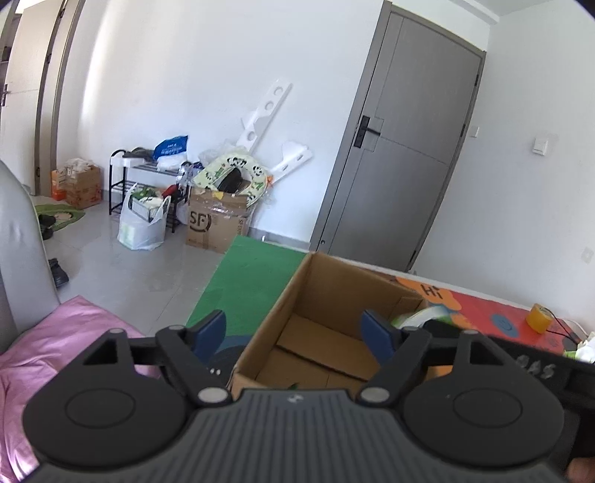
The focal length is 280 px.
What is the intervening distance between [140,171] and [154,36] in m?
1.071

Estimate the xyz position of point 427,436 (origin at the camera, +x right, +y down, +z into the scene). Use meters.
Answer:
(0.027, 0.039, 0.043)

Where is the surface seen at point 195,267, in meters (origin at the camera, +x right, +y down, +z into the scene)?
(-0.596, 0.110, 1.592)

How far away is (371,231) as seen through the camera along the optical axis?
201.2cm

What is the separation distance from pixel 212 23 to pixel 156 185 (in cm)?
126.2

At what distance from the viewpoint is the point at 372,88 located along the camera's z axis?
61.34 inches

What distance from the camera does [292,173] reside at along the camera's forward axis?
1843 mm

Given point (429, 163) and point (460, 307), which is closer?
point (460, 307)

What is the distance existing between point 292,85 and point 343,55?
40.4 centimetres

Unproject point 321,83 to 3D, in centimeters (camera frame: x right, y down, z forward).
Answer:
(17.9, -107.8, 156.5)

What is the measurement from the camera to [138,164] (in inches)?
65.82

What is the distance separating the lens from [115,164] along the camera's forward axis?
1.614 meters

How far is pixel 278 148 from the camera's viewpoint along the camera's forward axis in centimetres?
176.8

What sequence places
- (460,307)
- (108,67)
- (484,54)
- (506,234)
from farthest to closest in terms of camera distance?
(108,67), (484,54), (506,234), (460,307)

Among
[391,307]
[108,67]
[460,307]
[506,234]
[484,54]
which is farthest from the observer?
[108,67]

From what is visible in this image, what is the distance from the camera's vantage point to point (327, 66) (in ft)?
4.948

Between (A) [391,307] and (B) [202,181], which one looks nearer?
(A) [391,307]

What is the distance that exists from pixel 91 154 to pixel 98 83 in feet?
2.034

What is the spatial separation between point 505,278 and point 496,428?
4.728ft

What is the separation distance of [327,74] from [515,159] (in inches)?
49.67

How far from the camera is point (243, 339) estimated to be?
0.306 metres

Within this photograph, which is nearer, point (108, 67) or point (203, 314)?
point (203, 314)

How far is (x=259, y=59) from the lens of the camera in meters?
1.498
